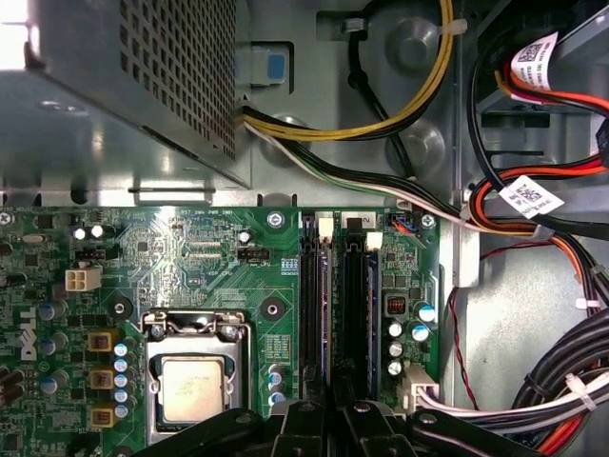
Which is nearer to us in this shot, the processor socket at (195, 388) or the power supply at (125, 86)? power supply
Is the camera closer to point (538, 408) than to point (59, 275)? Return a boolean. true
What's the range from the camera to point (354, 70) in inches? 7
